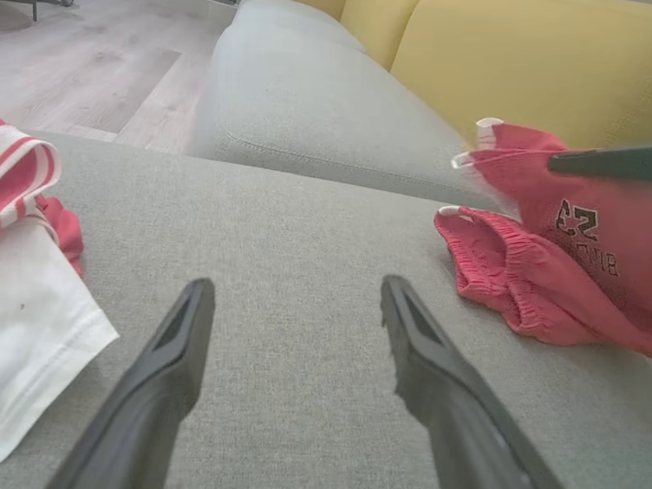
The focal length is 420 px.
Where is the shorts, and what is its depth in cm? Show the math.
Position in the image: (572, 286)
Edge pixels: (550, 343), (606, 178)
Apparent span = sqrt((606 - 550)^2 + (343 - 178)^2) = 174 px
Real span: about 12.1 cm
Depth = focal length * real span / apparent span = 420 * 12.1 / 174 = 29.2 cm
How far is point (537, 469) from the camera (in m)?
0.06
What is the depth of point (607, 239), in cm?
28.6
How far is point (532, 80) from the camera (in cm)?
82.5
